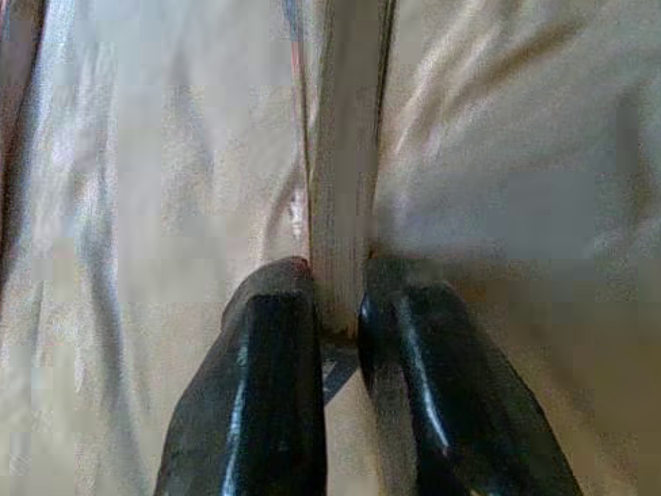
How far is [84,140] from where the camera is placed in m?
0.65

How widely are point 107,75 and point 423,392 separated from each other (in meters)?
0.69

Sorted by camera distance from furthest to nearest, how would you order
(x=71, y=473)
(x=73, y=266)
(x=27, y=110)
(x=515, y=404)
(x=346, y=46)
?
(x=27, y=110) → (x=73, y=266) → (x=71, y=473) → (x=346, y=46) → (x=515, y=404)

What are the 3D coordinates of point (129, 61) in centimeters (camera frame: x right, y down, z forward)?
(-23.2, -21.4, 61.3)

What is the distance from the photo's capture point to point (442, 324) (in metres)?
0.07

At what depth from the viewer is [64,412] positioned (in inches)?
20.48

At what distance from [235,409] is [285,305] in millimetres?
16

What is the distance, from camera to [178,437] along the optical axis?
67 mm

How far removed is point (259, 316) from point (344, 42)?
49 millimetres

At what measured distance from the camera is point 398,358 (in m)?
0.07

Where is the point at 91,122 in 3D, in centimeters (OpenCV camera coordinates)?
(-29.0, -15.1, 64.7)

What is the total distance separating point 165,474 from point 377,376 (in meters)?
0.03

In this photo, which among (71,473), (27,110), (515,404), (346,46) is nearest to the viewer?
(515,404)

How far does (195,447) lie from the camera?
0.06 m

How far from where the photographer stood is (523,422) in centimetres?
6.3

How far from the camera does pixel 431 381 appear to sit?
0.212 ft

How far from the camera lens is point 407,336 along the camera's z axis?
7.0 centimetres

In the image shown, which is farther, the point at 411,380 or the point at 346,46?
the point at 346,46

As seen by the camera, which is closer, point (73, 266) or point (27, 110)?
point (73, 266)

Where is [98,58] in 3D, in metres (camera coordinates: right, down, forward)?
(-0.296, -0.240, 0.679)

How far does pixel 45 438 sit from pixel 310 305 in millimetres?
569

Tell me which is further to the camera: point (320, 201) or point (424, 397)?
point (320, 201)

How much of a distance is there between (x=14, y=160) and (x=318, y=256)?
2.514 ft
